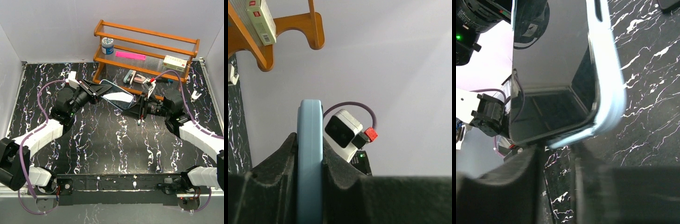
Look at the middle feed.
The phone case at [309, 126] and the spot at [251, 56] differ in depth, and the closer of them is the phone case at [309, 126].
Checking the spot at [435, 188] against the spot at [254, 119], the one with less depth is the spot at [435, 188].
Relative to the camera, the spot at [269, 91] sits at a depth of 71.9 cm.
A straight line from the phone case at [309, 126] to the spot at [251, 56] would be 71.0 cm long.
